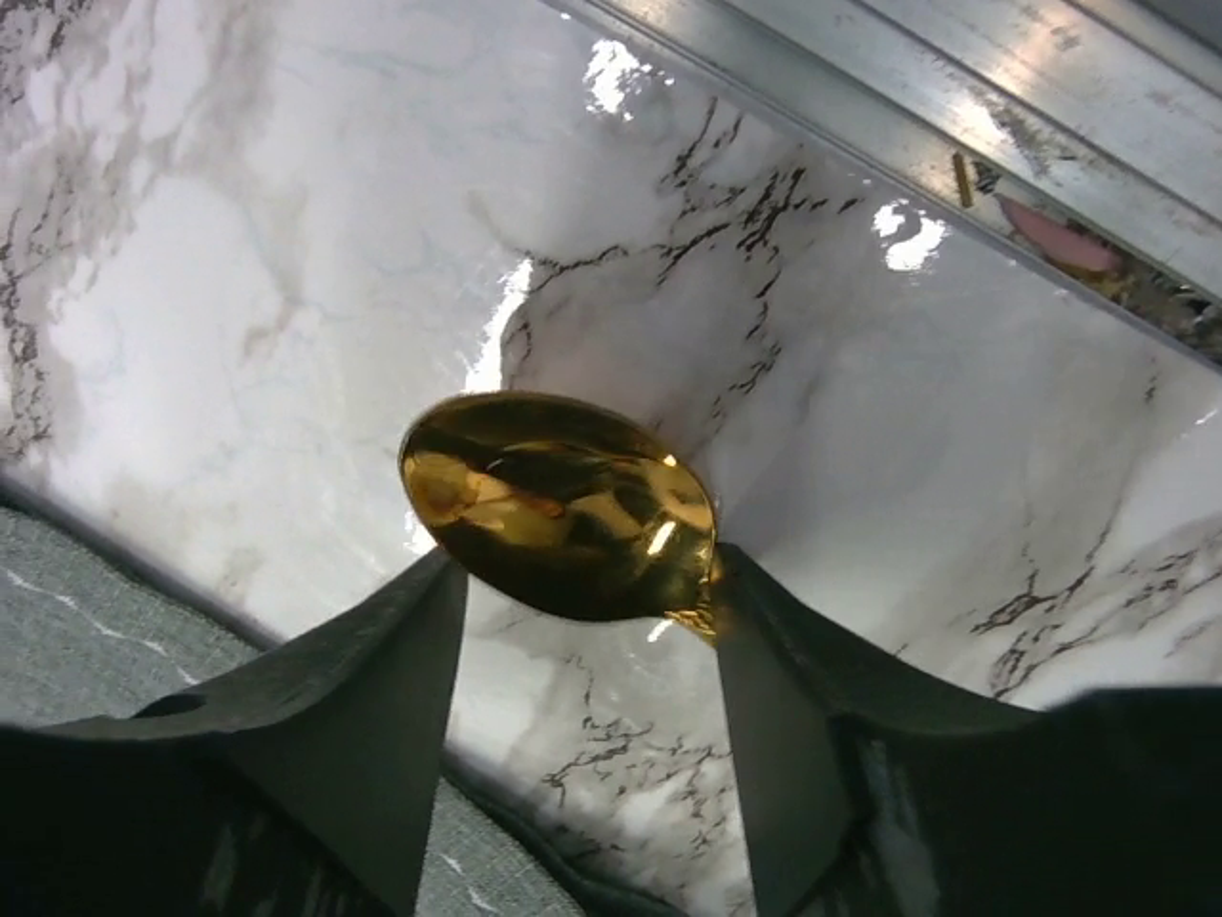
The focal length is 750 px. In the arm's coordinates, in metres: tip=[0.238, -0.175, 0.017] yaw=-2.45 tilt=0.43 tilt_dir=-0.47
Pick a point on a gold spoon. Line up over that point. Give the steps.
Gold spoon: at (548, 495)
Spot straight below the gripper: (585, 561)
Offset right in the picture ≈ -0.004 m
Offset up in the picture ≈ 0.019 m
Picture right, in the arm's axes = (cos(yaw), sin(yaw)) = (cos(-2.45), sin(-2.45)) = (-0.770, -0.638)
Picture up, in the arm's axes = (-sin(yaw), cos(yaw)) = (0.638, -0.770)
Move = offset right × picture right + offset up × picture up = -0.004 × (-0.770, -0.638) + 0.019 × (0.638, -0.770) = (0.015, -0.012) m
Goal = tip + move = (0.238, -0.175) + (0.015, -0.012) = (0.253, -0.187) m
Length of the move = √(0.015² + (-0.012)²) = 0.019 m
Lined up before the move (within 0.02 m)? 0.019 < 0.02, so yes
